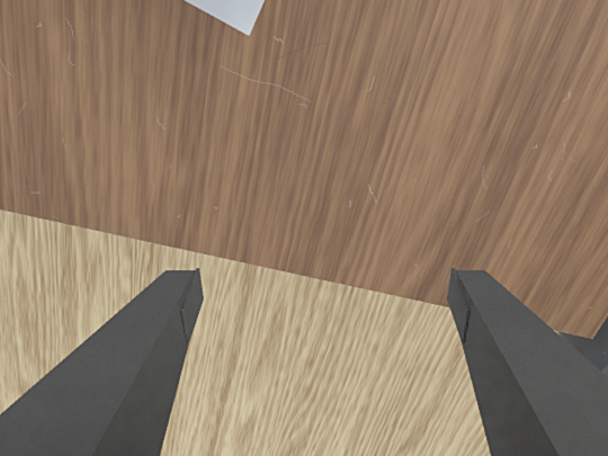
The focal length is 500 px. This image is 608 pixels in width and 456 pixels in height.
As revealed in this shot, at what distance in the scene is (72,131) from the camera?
15.90 inches

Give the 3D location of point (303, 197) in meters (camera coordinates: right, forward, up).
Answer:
(0.000, 0.417, 0.025)

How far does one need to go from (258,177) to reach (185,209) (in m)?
0.07

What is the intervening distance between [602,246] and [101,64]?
1.395 feet

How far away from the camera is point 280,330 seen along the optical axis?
1329mm

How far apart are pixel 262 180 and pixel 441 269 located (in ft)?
0.57

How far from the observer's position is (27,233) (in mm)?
1239

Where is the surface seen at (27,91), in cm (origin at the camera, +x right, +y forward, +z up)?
(-21.0, 39.1, 10.3)

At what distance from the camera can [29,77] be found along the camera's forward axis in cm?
38.5

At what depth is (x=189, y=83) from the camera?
0.38 m

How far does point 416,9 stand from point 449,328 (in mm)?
1070

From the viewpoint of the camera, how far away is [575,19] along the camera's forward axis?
334 millimetres

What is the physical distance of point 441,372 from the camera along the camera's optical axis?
135.9 cm

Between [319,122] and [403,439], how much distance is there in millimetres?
1355

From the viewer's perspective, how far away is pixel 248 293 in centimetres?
127.7

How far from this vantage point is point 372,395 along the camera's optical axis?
1.42 m

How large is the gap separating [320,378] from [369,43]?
118.6 centimetres

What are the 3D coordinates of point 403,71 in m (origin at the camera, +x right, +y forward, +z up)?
(0.072, 0.360, 0.113)
